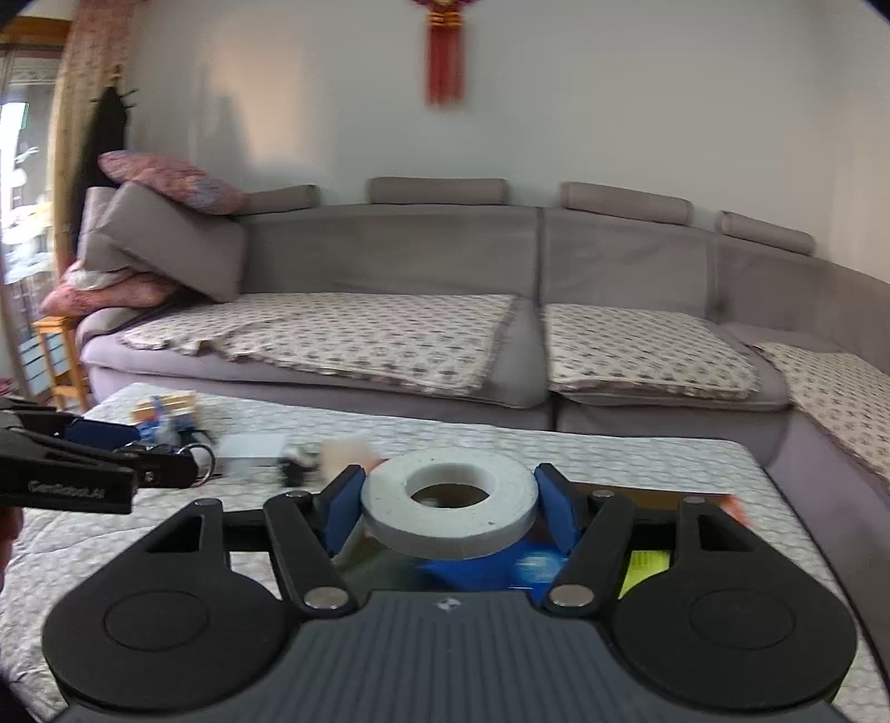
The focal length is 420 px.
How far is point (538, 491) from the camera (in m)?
0.120
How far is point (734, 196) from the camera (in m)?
1.359
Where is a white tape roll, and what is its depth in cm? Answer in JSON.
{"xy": [406, 525], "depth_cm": 10.5}
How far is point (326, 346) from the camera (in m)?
0.996
